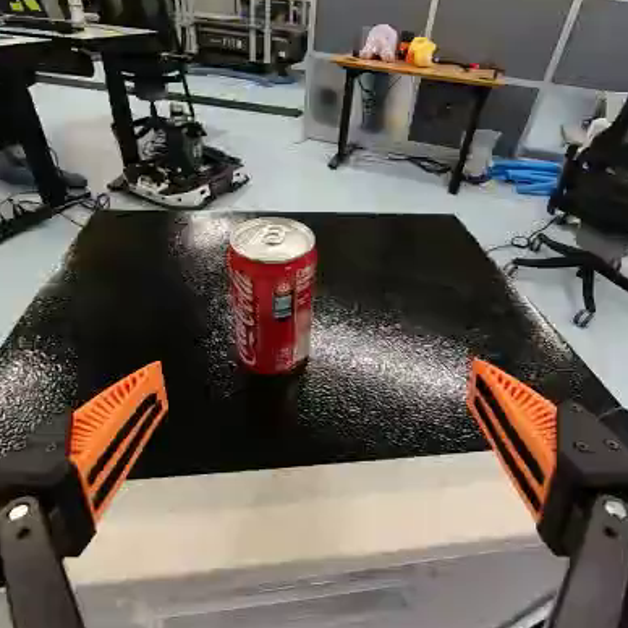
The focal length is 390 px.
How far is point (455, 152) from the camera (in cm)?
296.1
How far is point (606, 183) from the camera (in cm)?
156.9
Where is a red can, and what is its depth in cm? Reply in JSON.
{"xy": [271, 258], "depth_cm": 23.3}
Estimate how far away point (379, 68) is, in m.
2.278
